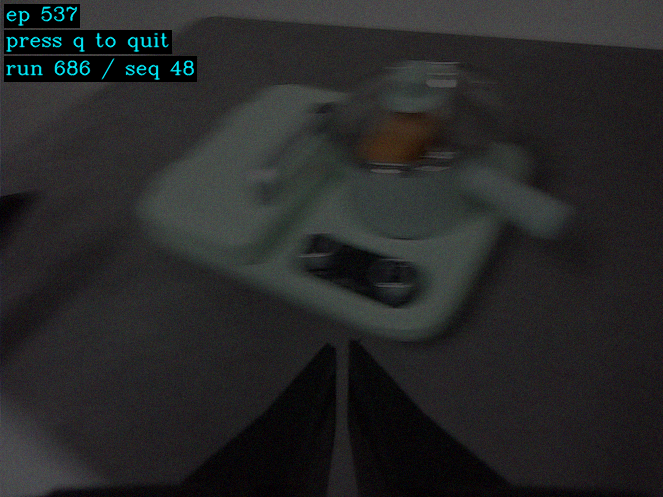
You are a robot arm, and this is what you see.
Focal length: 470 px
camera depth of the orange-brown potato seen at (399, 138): 16 inches.
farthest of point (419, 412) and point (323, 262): Point (323, 262).
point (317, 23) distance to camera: 36 inches.
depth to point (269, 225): 18 inches.
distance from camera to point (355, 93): 18 inches.
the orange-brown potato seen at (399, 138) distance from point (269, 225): 6 inches.
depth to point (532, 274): 18 inches.
